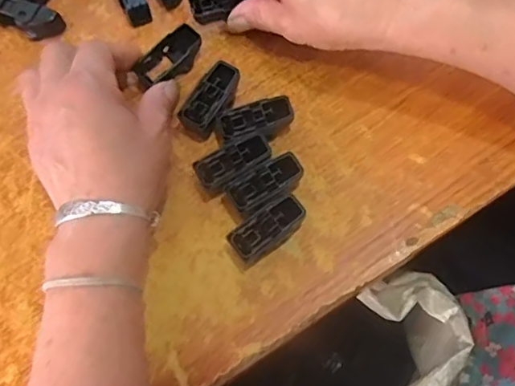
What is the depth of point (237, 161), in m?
0.347
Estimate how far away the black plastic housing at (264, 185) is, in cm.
35.4
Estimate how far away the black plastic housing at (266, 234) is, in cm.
34.4
